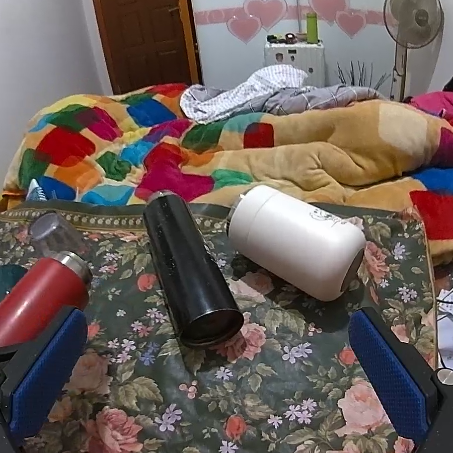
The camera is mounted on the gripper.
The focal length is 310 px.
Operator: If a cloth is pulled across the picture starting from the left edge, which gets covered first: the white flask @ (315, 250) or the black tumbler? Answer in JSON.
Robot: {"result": "the black tumbler"}
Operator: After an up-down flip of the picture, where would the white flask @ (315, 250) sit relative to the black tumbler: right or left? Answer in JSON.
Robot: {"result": "right"}
